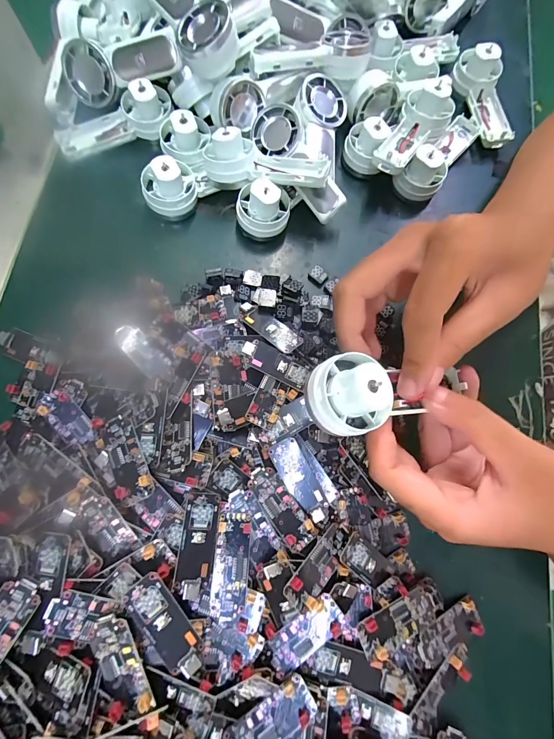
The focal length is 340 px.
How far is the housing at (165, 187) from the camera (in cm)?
25.2
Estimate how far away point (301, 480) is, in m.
0.21
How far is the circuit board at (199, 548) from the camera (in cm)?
18.6
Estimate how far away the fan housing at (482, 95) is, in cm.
29.4
